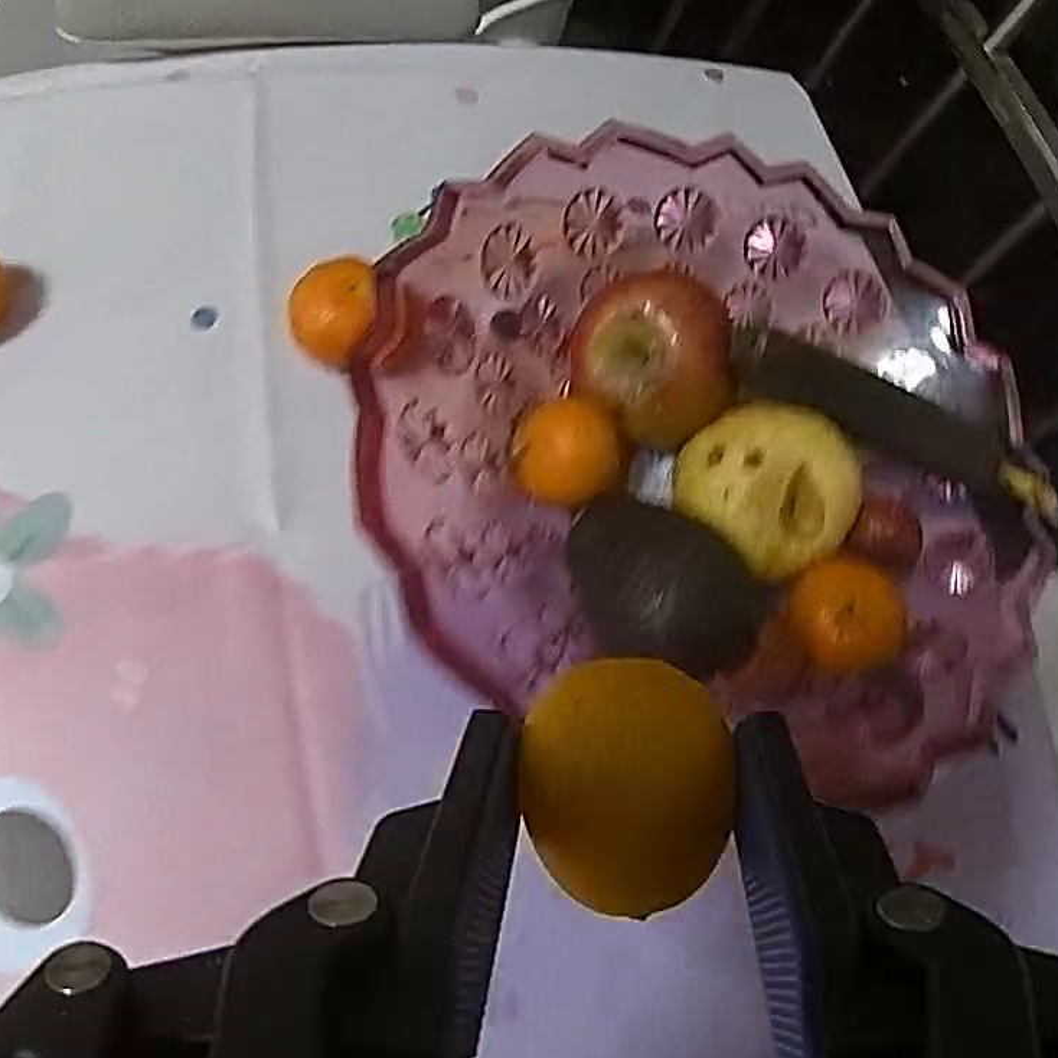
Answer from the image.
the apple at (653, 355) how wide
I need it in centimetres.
about 6.3 centimetres
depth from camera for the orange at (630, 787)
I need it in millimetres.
about 109 millimetres
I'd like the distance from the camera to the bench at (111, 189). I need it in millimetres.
about 333 millimetres
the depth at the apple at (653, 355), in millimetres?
about 318 millimetres
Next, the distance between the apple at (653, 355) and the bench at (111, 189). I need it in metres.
about 0.255 metres
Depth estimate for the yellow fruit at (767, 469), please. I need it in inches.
about 12.2 inches
